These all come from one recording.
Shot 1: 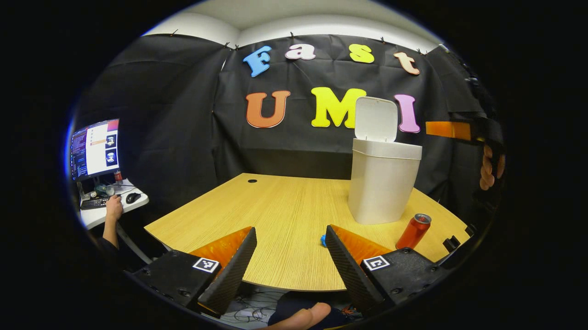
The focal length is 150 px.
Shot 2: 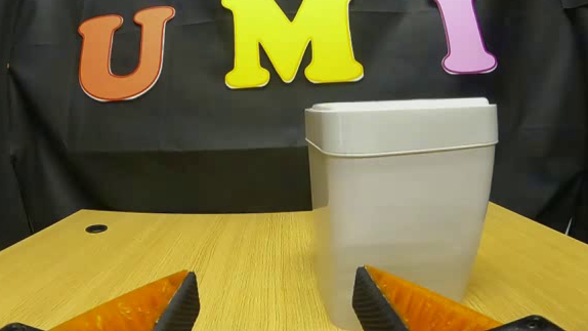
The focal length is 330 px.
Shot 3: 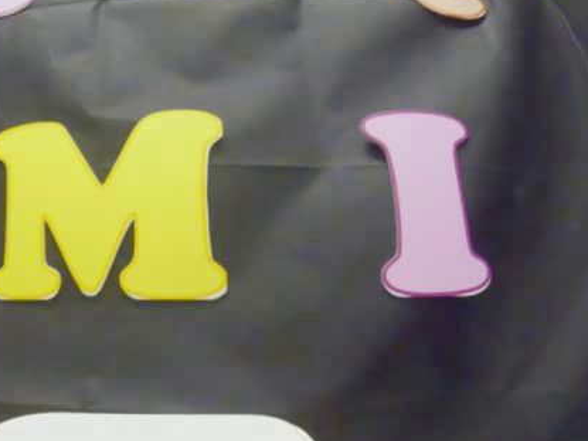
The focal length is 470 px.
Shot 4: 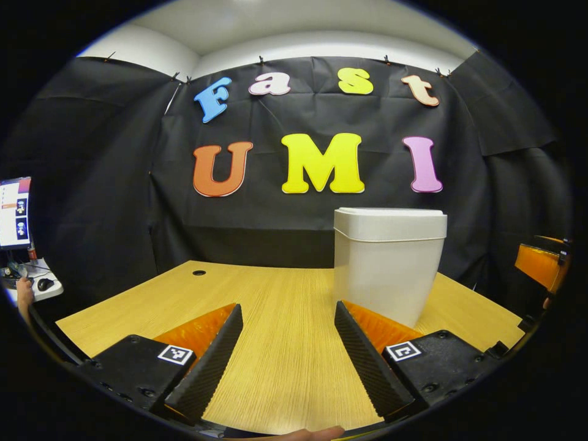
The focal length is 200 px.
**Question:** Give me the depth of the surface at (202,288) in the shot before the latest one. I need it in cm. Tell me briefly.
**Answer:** 60.5cm or so.

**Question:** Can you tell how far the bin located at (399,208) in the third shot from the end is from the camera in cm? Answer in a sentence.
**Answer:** It's about 28.8cm away.

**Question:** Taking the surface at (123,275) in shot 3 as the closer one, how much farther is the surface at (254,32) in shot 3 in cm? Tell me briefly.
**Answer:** 11.7cm.

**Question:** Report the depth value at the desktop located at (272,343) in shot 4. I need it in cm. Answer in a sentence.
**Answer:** That's 29.6cm.

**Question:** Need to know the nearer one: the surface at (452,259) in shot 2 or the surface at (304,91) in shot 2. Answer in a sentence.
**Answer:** The surface at (452,259) in shot 2 is closer to the camera.

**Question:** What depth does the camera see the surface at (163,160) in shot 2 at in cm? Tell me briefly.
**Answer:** About 74.7cm from the camera.

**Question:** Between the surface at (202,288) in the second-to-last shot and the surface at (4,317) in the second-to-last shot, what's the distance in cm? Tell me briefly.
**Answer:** roughly 30.1cm

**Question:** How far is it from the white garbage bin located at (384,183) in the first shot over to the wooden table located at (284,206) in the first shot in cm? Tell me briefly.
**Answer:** Straight line: 31.5cm.

